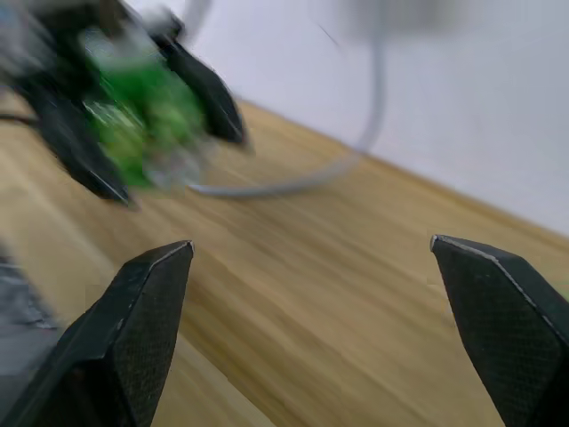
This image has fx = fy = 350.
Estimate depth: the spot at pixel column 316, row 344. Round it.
Around 22 cm.
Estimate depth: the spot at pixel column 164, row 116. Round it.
Around 13 cm.
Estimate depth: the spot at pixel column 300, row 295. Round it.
Around 24 cm.
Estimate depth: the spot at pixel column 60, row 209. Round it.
Around 33 cm.
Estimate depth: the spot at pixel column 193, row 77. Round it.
Around 15 cm.
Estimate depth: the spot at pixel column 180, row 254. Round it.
Around 9 cm.
